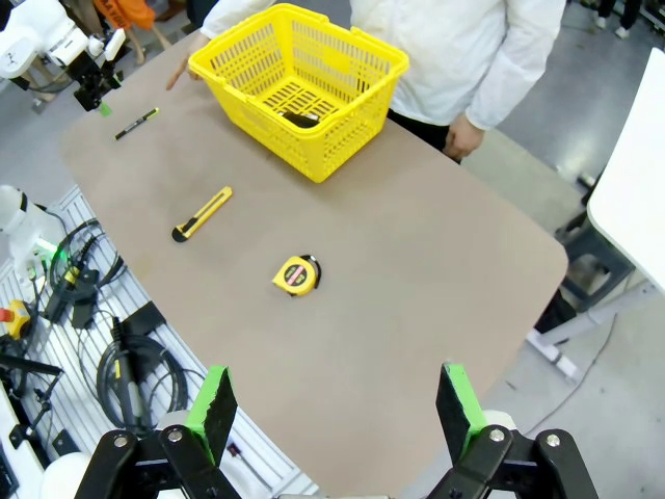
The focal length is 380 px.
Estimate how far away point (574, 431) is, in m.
1.285
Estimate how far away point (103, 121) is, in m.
0.840
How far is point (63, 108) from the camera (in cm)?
226.3
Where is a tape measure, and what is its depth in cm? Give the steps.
Pixel: (298, 276)
Edge pixels: (285, 290), (316, 260)
Apparent span = √((316 - 285)² + (290 - 260)²) = 43 px
Real span ≈ 7.3 cm
Depth = focal length · real span / apparent span = 380 · 7.3 / 43 = 64.5 cm
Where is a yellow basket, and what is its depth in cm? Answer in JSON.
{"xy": [285, 59], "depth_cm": 77.4}
